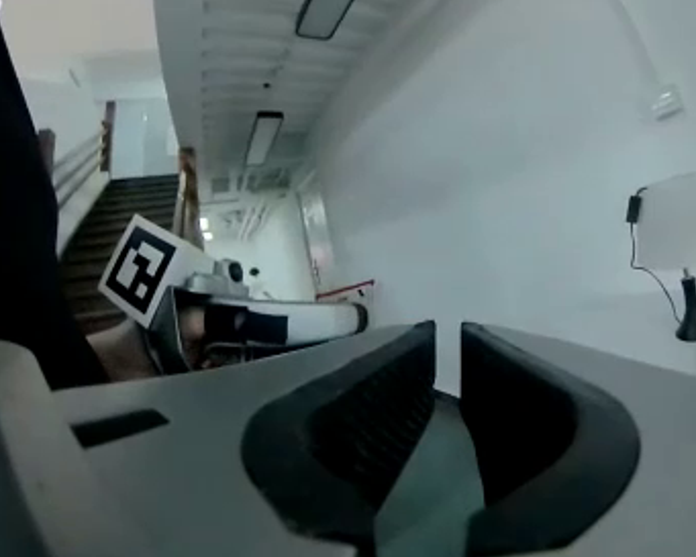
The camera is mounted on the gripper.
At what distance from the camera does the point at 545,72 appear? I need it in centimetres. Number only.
77.9
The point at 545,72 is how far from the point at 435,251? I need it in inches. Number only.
44.2
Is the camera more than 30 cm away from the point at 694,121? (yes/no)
Yes.
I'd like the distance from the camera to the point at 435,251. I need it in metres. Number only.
1.711
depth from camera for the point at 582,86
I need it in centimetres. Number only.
67.6
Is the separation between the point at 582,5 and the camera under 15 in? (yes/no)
No.
